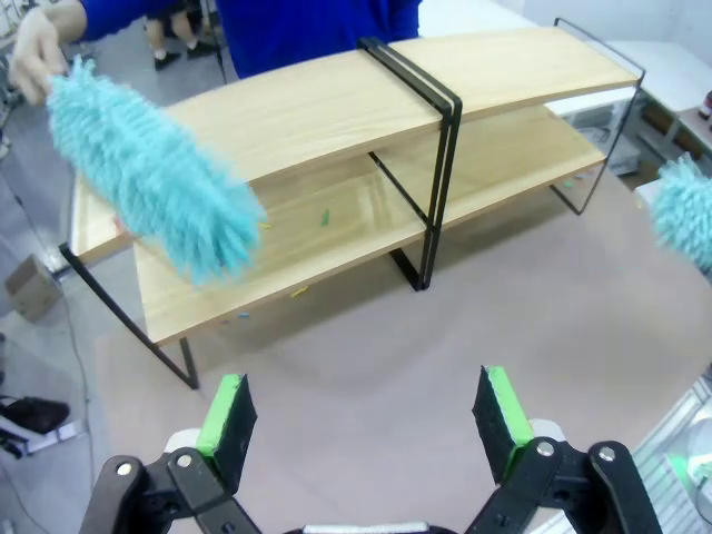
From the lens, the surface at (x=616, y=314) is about 25.0 inches away.
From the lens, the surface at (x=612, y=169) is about 68.6 inches away.
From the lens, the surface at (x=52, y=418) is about 48.7 inches away.
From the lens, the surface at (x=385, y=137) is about 15.2 inches away.
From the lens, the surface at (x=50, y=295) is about 63.4 inches away.
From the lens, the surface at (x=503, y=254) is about 28.2 inches away.
